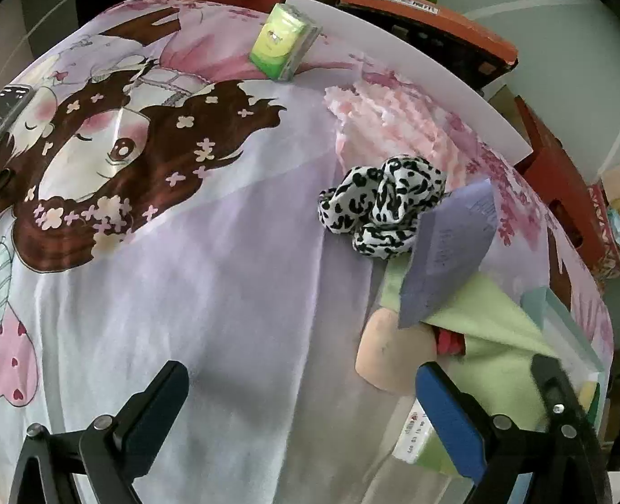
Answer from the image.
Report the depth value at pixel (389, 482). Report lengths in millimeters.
around 117 mm
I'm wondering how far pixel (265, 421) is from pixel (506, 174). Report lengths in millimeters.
around 376 mm
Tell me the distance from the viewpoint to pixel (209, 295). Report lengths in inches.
around 5 in
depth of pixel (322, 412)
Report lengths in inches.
around 5 in
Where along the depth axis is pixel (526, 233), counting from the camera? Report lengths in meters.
around 0.26 m
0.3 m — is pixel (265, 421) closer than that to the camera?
yes
